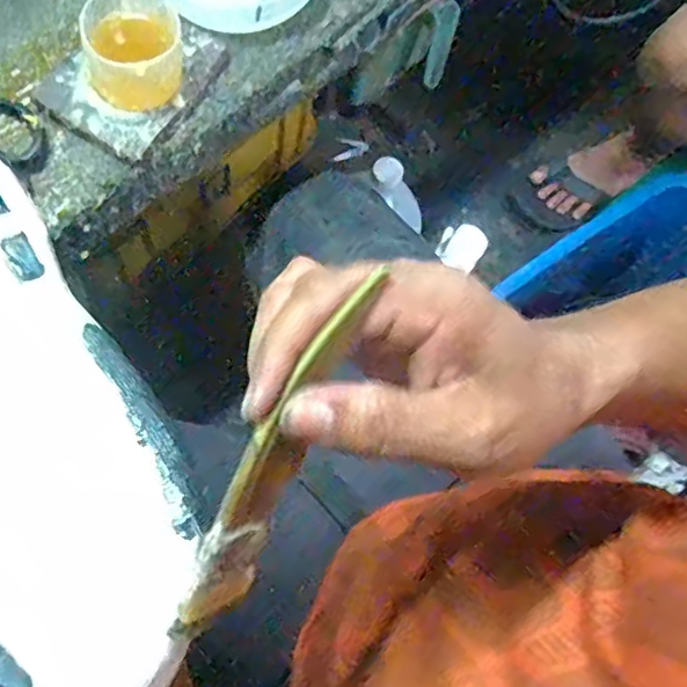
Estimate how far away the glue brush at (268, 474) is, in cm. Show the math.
Opposite edges: (347, 296), (193, 638)
True span across the line of sight ≈ 12.5 cm
Span in pixels = √((347 - 193)² + (638 - 296)²) = 375 px
Focal length ≈ 650 px
Distance = focal length × true span / span in pixels = 650 × 12.5 / 375 = 21.7 cm
